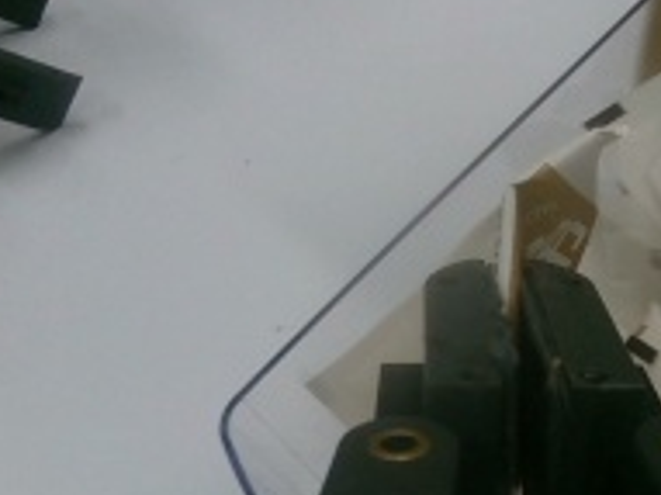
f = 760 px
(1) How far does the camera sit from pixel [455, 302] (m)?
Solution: Close to 0.10 m.
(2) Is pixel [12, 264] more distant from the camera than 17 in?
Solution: No.
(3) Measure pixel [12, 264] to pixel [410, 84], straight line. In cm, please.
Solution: Estimated: 15 cm.
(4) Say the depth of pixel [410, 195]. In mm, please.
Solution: Depth: 247 mm.
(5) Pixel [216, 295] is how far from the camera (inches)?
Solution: About 9 in from the camera.
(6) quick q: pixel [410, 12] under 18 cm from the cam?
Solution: No.
